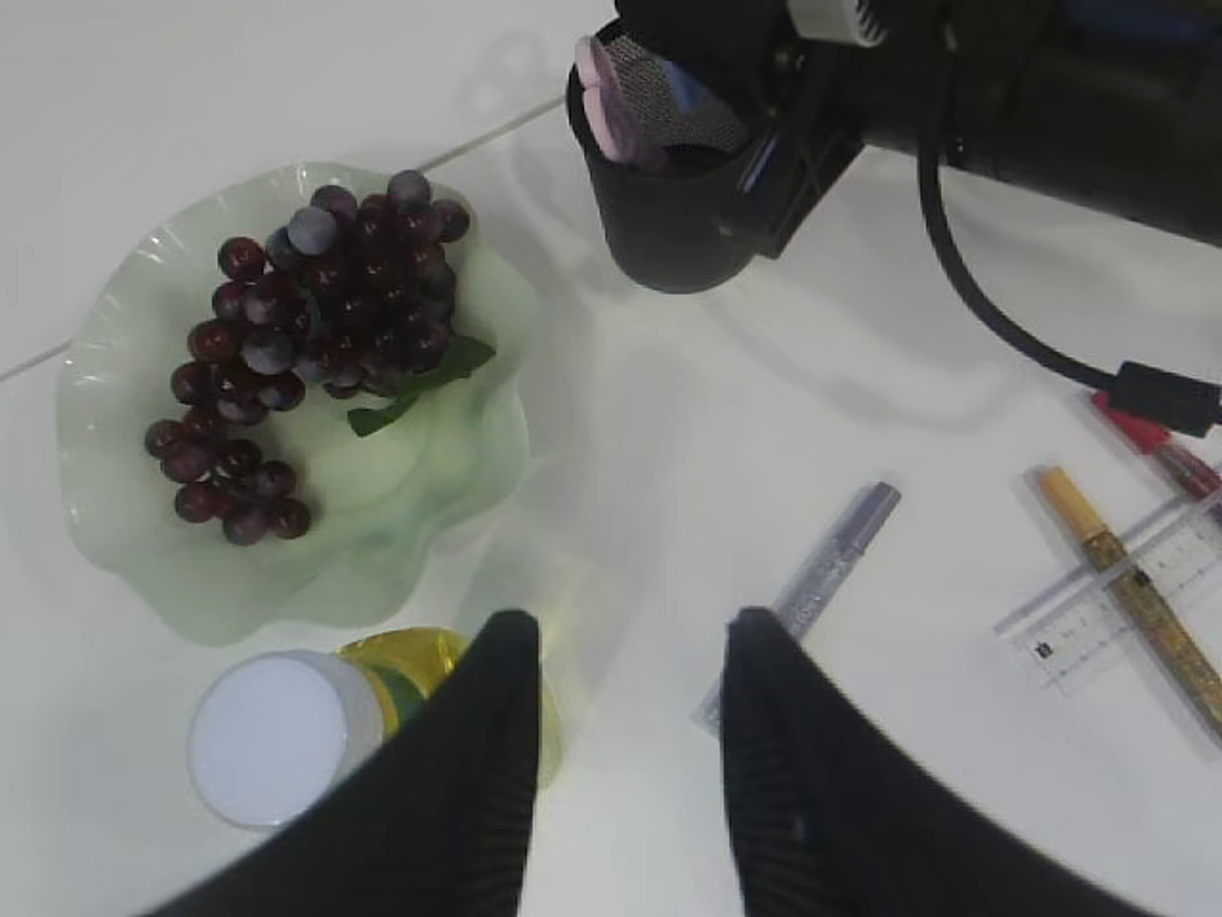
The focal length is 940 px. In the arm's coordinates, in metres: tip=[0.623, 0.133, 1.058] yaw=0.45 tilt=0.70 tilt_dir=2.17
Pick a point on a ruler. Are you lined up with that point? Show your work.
Ruler: pixel (1072, 631)
Where the gripper would land if it went straight down: (705, 718)
Error right in the image ≈ 0.150 m
Error up in the image ≈ 0.035 m
Image right, in the arm's axes = (cos(yaw), sin(yaw)) = (cos(0.45), sin(0.45)) = (0.900, 0.435)
Image up, in the arm's axes = (-sin(yaw), cos(yaw)) = (-0.435, 0.900)
Move = error right × image right + error up × image up = 0.150 × (0.900, 0.435) + 0.035 × (-0.435, 0.900) = (0.120, 0.097) m
Target = tip + move = (0.623, 0.133) + (0.120, 0.097) = (0.743, 0.230) m
Distance to move = √(0.120² + 0.097²) = 0.154 m
Lined up (within 0.02 m)? 0.154 ≥ 0.02, so no
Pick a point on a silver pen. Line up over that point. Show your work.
Silver pen: pixel (825, 572)
Where the gripper would land if it went straight down: (705, 718)
Error right in the image ≈ 0.052 m
Error up in the image ≈ 0.060 m
Image right, in the arm's axes = (cos(yaw), sin(yaw)) = (cos(0.45), sin(0.45)) = (0.900, 0.435)
Image up, in the arm's axes = (-sin(yaw), cos(yaw)) = (-0.435, 0.900)
Move = error right × image right + error up × image up = 0.052 × (0.900, 0.435) + 0.060 × (-0.435, 0.900) = (0.021, 0.077) m
Target = tip + move = (0.623, 0.133) + (0.021, 0.077) = (0.644, 0.210) m
Distance to move = √(0.021² + 0.077²) = 0.080 m
Lined up before moving (within 0.02 m)? 0.080 ≥ 0.02, so no
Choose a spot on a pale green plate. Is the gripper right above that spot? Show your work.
Pale green plate: pixel (384, 491)
Where the gripper would land if it went straight down: (705, 718)
Error right in the image ≈ -0.149 m
Error up in the image ≈ 0.101 m
Image right, in the arm's axes = (cos(yaw), sin(yaw)) = (cos(0.45), sin(0.45)) = (0.900, 0.435)
Image up, in the arm's axes = (-sin(yaw), cos(yaw)) = (-0.435, 0.900)
Move = error right × image right + error up × image up = -0.149 × (0.900, 0.435) + 0.101 × (-0.435, 0.900) = (-0.178, 0.026) m
Target = tip + move = (0.623, 0.133) + (-0.178, 0.026) = (0.445, 0.159) m
Distance to move = √((-0.178)² + 0.026²) = 0.180 m
Lined up (within 0.02 m)? 0.180 ≥ 0.02, so no
